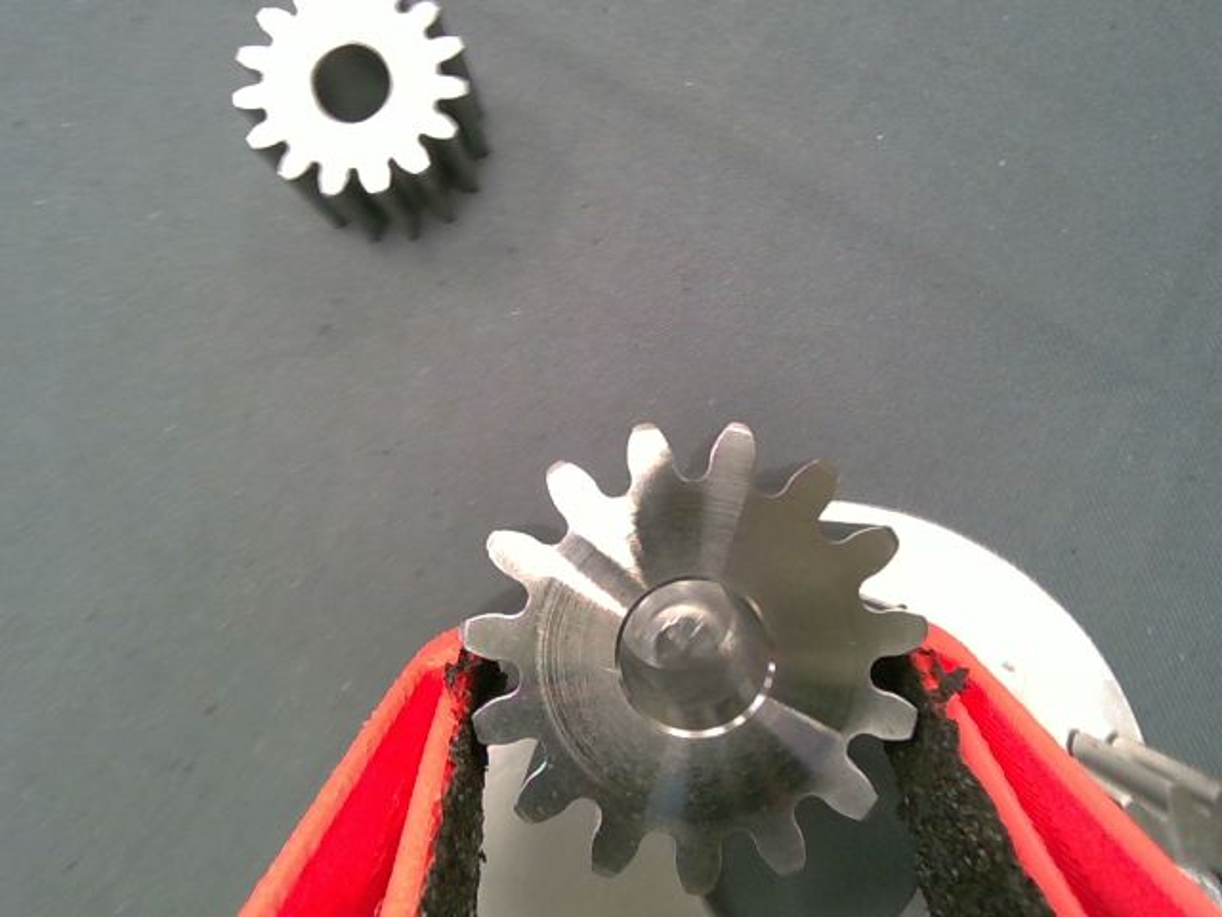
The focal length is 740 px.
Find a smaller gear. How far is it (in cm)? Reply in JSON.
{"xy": [363, 94], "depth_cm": 13.7}
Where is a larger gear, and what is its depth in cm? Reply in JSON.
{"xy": [694, 644], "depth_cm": 7.8}
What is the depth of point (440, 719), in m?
0.076
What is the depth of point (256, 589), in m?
0.153
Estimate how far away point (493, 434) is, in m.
0.154
